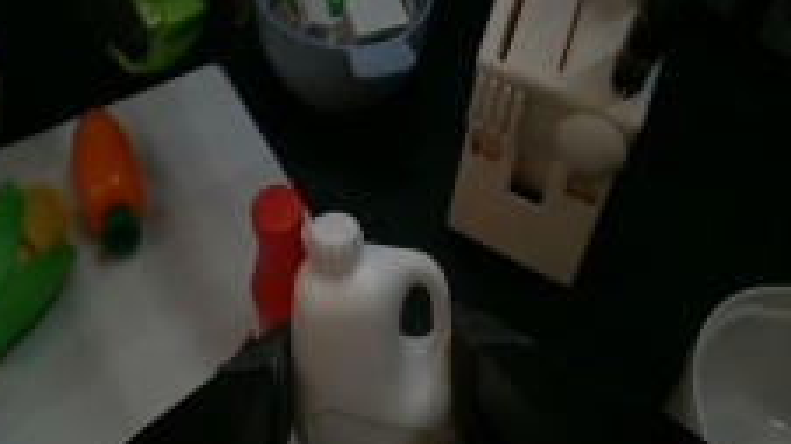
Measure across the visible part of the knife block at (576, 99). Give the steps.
Actual span: about 6.9 cm
Opposite edges: (476, 66), (642, 121)
Apparent span = sqrt((642 - 476)^2 + (121 - 66)^2) = 175 px
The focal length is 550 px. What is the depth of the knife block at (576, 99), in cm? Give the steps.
Depth = focal length * actual span / apparent span = 550 * 6.9 / 175 = 21.7 cm
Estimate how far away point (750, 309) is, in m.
0.238
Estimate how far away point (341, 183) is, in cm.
34.1
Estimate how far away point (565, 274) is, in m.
0.297
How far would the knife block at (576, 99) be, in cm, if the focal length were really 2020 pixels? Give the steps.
Depth = focal length * actual span / apparent span = 2020 * 6.9 / 175 = 79.6 cm
